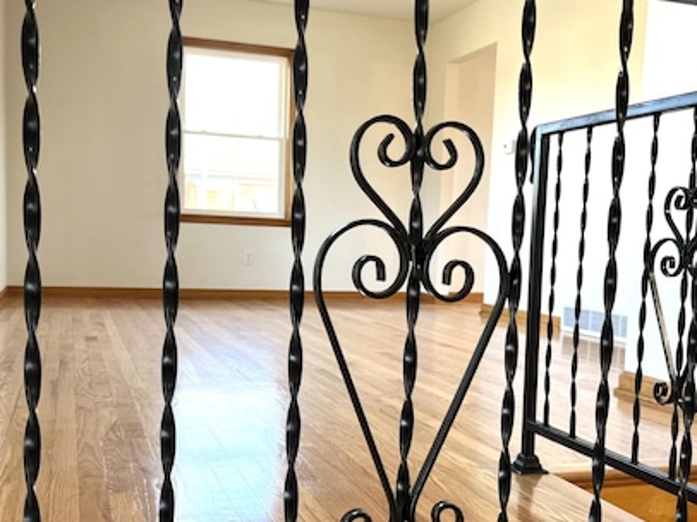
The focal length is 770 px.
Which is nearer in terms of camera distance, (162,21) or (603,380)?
(603,380)

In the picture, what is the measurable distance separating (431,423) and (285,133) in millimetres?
4560

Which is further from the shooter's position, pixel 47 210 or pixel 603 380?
pixel 47 210

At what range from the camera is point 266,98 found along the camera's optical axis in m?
6.46

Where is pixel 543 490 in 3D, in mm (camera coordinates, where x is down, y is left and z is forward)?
(510, -434, 1677)

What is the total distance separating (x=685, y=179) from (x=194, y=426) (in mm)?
1995

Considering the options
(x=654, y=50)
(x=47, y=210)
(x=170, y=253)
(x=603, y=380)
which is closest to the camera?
(x=170, y=253)

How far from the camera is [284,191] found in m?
6.47

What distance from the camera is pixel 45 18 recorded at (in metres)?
5.79

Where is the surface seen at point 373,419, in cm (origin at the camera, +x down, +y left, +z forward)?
(46, -7, 221)

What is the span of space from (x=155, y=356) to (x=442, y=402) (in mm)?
1345

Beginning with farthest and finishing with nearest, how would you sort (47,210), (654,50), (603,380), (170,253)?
(47,210), (654,50), (603,380), (170,253)

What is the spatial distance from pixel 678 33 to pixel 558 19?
2.18m

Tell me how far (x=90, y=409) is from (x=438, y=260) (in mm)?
4660

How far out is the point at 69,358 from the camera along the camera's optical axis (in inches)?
122

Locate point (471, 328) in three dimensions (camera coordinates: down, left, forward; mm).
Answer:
(430, -775, 4831)

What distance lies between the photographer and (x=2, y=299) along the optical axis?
5.17 meters

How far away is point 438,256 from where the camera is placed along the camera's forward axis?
666 centimetres

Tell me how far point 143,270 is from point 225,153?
1.15 m

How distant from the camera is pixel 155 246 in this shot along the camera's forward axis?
6112 mm

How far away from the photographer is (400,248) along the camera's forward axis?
80cm

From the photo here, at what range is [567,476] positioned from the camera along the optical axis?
1813 mm

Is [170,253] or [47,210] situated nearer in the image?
[170,253]
